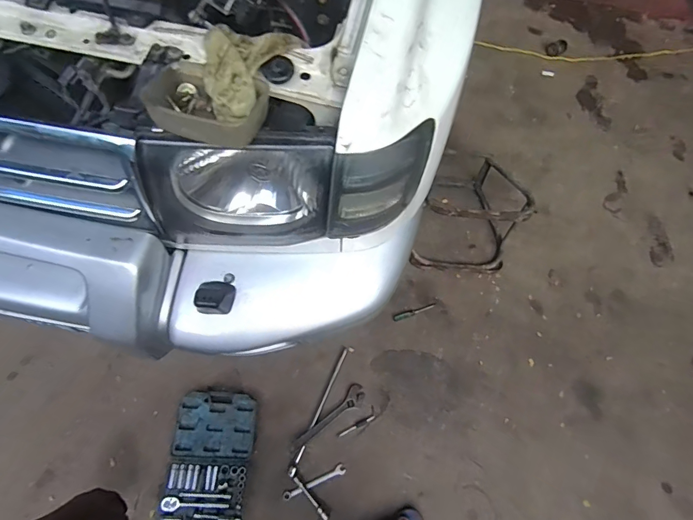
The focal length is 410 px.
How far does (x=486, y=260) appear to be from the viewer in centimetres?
155.5

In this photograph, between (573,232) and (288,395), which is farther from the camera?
(573,232)

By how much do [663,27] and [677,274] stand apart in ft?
4.535

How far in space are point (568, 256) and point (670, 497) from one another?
80.8 cm

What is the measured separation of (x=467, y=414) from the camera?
131.0 cm

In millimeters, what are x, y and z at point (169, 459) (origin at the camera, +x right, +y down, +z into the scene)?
(-512, 575, 1182)

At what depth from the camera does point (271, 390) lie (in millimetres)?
1281

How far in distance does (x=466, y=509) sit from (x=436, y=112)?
1.147 meters

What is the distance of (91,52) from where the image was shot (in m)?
0.560

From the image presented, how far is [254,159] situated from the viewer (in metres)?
0.632

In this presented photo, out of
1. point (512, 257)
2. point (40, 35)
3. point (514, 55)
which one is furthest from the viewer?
point (514, 55)

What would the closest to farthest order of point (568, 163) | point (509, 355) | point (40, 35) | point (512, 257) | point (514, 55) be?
1. point (40, 35)
2. point (509, 355)
3. point (512, 257)
4. point (568, 163)
5. point (514, 55)

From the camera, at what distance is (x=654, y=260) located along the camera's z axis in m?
1.550

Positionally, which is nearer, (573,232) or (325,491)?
(325,491)

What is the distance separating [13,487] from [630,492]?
5.808 ft

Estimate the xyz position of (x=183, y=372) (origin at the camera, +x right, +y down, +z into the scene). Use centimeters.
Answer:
(-50.7, 34.9, 127.0)

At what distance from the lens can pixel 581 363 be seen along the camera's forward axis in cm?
137.7

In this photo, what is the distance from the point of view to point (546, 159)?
1.726m

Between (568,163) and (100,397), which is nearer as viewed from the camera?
(100,397)

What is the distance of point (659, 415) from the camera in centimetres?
132.4

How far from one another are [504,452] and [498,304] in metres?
0.483

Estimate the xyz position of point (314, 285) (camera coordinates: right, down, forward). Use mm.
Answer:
(-61, 48, 774)

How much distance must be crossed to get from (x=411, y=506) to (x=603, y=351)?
0.821 meters
